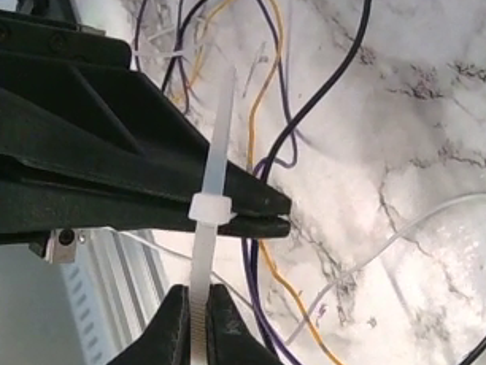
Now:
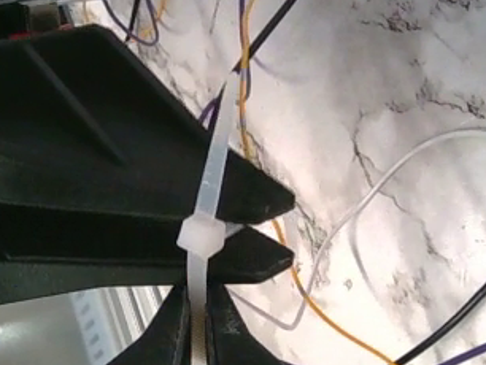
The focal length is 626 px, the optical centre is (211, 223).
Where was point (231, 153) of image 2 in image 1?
moved
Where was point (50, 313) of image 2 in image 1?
[56, 362]
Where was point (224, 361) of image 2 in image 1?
on the gripper
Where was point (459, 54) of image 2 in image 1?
[477, 118]
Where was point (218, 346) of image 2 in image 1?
on the gripper
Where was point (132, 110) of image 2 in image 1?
moved
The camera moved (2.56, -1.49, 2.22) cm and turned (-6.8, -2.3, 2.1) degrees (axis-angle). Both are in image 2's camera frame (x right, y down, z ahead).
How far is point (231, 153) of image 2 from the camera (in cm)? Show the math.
In image 1: it moved, so can't triangulate
Depth by eye ~ 14.5 cm
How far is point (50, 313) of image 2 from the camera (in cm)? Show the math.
In image 1: (56, 362)
Lens distortion: small
With the camera's turn undone = (56, 362) rotated by (6.8, 2.3, -2.1) degrees = (89, 290)
Parallax in x = 89 - 50 = 39 px
Pixels from centre = 89 - 211 = -122 px
Depth = (focal length * move right - pixels from centre * move ahead) / parallax = (626 * 2.56 - (-122) * 2.22) / 39 = (1602.56 - (-270.84)) / 39 = 1873.4 / 39 = 48.0 cm
